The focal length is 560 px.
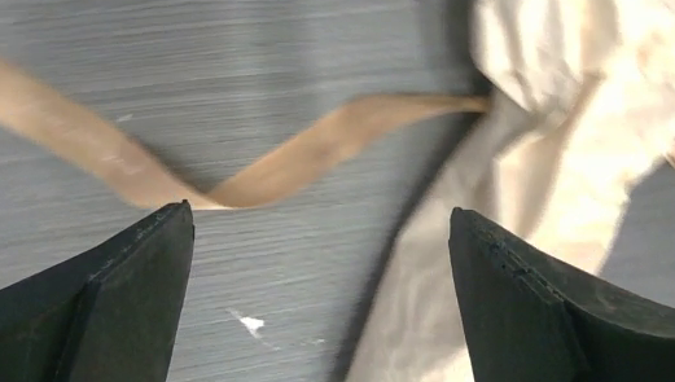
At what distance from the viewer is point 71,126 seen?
269 millimetres

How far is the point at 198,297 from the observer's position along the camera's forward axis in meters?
0.299

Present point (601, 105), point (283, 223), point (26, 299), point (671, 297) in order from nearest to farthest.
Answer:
point (26, 299), point (601, 105), point (283, 223), point (671, 297)

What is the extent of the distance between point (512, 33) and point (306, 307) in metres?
0.177

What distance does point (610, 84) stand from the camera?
25.1 centimetres

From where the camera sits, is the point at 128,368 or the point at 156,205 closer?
the point at 128,368

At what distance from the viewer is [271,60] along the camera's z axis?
0.280 metres

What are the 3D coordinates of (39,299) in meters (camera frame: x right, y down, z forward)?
(-0.044, 0.016, 0.083)

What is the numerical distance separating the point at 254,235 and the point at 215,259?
0.079ft

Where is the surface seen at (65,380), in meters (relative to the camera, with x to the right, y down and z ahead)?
(-0.038, 0.026, 0.079)

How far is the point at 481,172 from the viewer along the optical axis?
26.8 centimetres

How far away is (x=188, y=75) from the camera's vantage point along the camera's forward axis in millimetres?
275

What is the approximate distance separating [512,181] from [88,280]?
204mm

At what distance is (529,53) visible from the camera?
251 mm

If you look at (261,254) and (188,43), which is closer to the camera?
(188,43)

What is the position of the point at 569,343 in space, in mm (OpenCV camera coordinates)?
(31, 21, 78)

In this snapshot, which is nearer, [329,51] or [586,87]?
[586,87]

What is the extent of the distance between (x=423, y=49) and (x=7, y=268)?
23.9 centimetres

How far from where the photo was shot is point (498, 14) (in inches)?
9.85

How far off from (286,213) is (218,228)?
0.120 feet

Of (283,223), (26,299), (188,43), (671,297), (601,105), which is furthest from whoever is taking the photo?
(671,297)

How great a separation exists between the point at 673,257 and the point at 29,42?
38.2cm

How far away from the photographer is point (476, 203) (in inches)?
10.68
